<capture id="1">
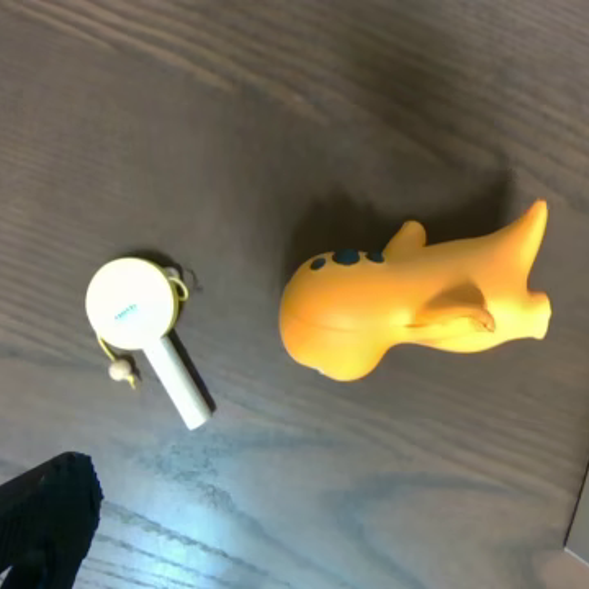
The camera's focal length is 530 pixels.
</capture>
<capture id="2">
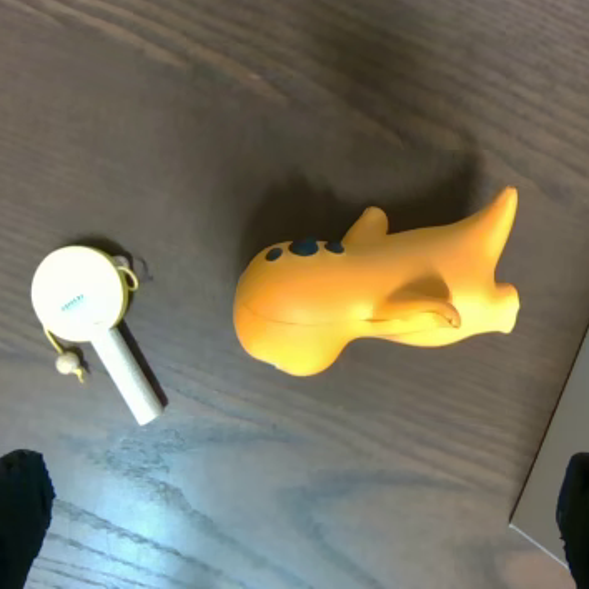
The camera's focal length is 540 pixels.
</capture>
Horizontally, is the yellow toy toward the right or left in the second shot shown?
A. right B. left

A. right

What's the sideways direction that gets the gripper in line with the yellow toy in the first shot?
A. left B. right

B. right

